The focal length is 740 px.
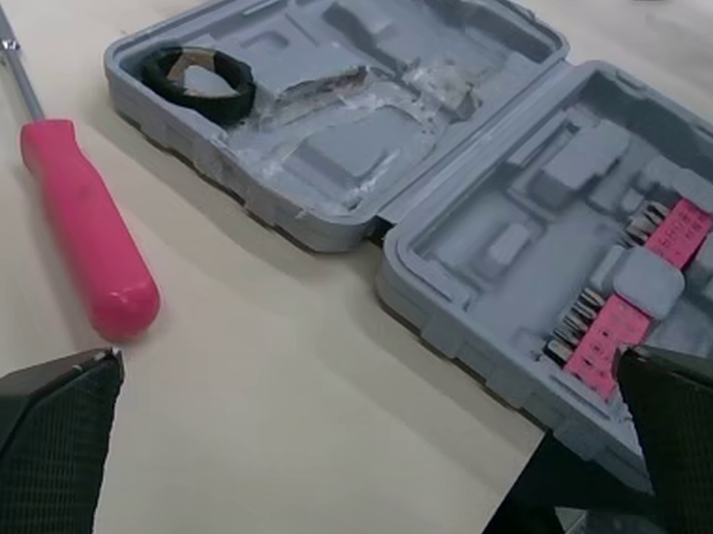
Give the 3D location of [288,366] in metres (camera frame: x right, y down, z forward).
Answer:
(-0.022, 0.031, 0.228)

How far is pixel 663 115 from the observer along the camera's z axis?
14.17 inches

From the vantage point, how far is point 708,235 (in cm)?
30.9

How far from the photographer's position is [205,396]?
0.699 ft

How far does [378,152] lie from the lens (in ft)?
0.976

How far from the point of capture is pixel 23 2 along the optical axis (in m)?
0.319

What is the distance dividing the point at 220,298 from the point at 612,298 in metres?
0.134

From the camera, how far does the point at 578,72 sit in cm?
35.8

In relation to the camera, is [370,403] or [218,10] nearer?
[370,403]

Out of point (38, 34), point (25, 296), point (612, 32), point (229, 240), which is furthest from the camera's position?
point (612, 32)

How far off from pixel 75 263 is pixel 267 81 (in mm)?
123

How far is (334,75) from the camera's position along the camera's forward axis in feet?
1.035

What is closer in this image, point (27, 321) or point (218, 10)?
point (27, 321)

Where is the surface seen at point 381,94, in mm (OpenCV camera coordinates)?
(10, -74, 325)

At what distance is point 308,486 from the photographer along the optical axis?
203mm

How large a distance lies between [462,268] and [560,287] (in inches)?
1.55

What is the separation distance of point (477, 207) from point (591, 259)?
4.9cm

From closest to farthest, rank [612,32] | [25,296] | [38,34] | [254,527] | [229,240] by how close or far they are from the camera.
1. [254,527]
2. [25,296]
3. [229,240]
4. [38,34]
5. [612,32]

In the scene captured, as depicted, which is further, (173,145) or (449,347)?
(173,145)

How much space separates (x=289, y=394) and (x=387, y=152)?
11.9cm

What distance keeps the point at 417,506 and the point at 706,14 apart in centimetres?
43.9

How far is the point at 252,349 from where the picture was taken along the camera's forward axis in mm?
228

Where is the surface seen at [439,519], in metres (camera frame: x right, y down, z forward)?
(0.023, 0.072, 0.207)
